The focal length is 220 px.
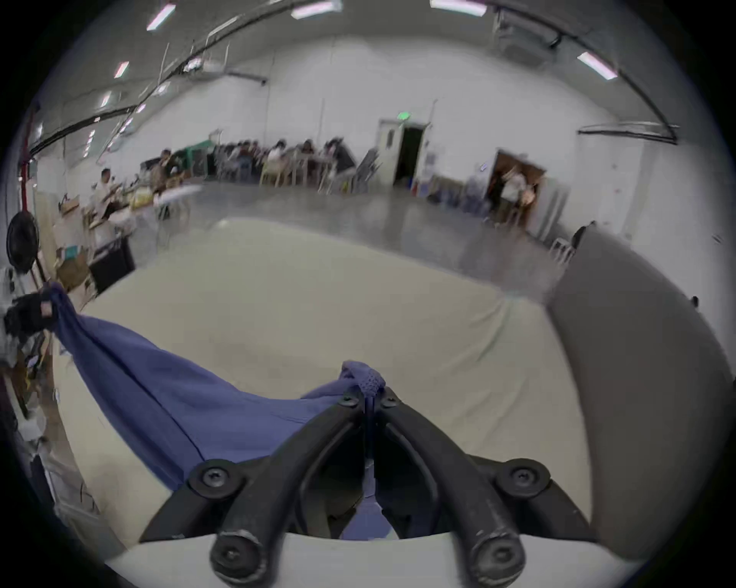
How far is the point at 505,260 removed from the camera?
116.01 inches

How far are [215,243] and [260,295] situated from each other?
590mm

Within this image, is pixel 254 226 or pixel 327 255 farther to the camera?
pixel 254 226

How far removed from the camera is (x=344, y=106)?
5004 millimetres

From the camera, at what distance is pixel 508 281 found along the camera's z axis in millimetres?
2368

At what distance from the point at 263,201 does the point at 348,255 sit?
3.372 meters

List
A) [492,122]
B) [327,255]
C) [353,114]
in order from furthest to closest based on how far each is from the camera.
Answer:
1. [353,114]
2. [492,122]
3. [327,255]

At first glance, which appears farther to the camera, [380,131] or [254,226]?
[380,131]

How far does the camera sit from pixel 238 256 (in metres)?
0.888

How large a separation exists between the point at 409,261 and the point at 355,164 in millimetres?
3880

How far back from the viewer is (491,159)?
4703mm

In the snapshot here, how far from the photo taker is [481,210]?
16.119ft

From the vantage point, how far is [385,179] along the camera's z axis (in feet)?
19.819

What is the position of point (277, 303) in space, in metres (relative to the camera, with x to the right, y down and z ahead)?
(-0.300, 0.031, 0.683)

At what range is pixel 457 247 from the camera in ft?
9.732

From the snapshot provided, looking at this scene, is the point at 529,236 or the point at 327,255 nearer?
the point at 327,255

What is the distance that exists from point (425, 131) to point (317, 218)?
15.105ft

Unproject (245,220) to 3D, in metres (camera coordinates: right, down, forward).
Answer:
(-0.825, -0.497, 1.265)

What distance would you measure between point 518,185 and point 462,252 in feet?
15.711

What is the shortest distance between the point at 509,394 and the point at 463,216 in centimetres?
527.1

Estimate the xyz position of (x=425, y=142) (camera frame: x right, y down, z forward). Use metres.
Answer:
(1.625, -4.294, 5.071)

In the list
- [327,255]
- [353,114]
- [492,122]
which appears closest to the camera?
[327,255]

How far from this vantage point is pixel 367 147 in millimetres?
5634
